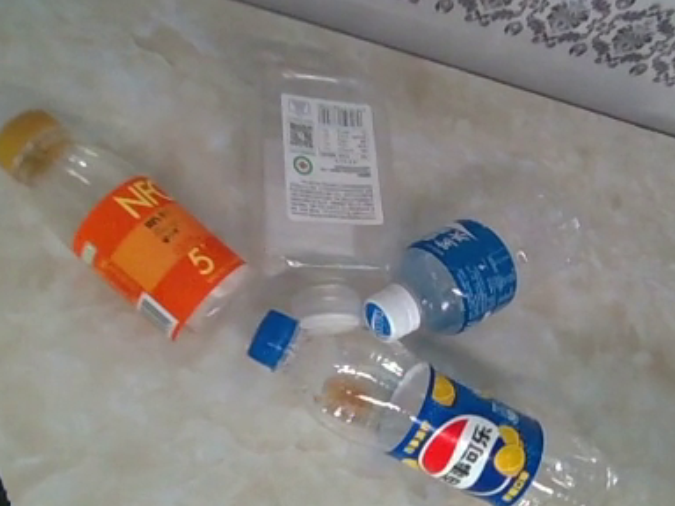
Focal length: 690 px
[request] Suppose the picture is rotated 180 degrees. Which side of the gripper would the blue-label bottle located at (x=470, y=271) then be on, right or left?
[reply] Left
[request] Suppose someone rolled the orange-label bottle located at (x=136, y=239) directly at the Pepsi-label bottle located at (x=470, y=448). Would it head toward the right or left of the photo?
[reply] Right
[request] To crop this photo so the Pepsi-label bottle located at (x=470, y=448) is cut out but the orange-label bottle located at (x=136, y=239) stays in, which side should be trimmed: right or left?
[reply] Right
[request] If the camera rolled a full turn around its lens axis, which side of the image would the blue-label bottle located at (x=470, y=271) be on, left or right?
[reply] Right
